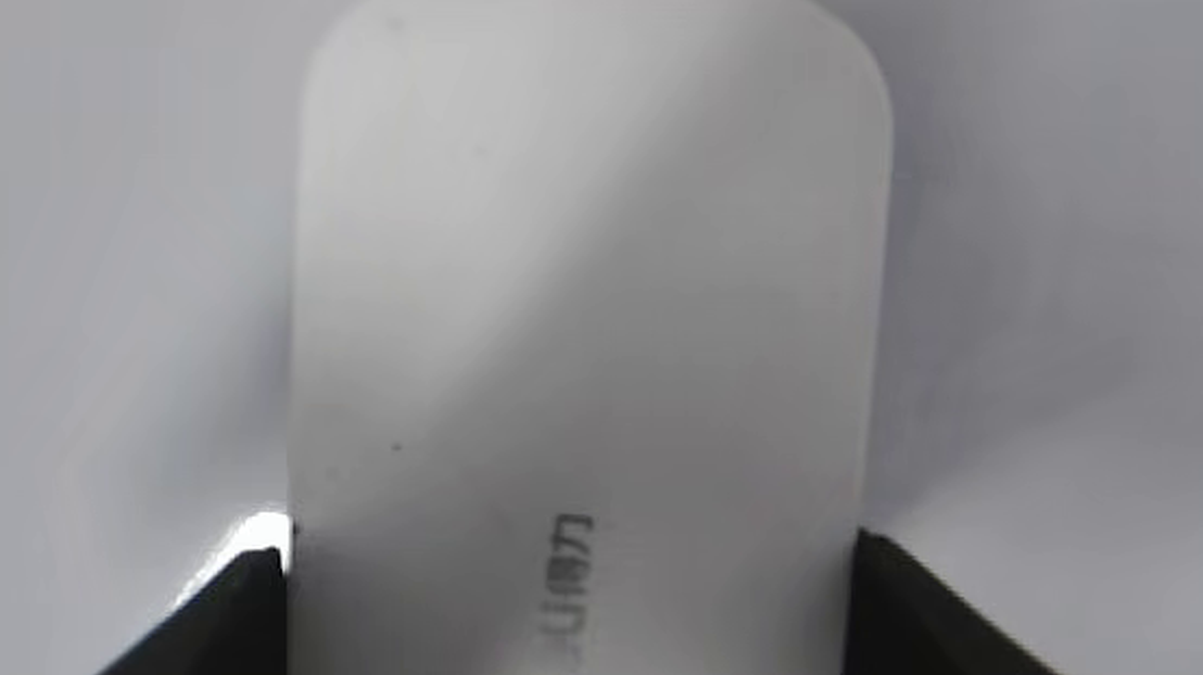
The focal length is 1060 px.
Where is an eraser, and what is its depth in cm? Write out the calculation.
Location: (587, 344)
Endpoints: (289, 460), (862, 466)
Apparent size = √((862 - 289)² + (466 - 460)²) = 573 px
True size ≈ 5.9 cm
Distance = focal length × true size / apparent size = 1060 × 5.9 / 573 = 10.9 cm
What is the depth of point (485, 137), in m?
0.106
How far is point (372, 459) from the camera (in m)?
0.110
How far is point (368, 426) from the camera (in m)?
0.110
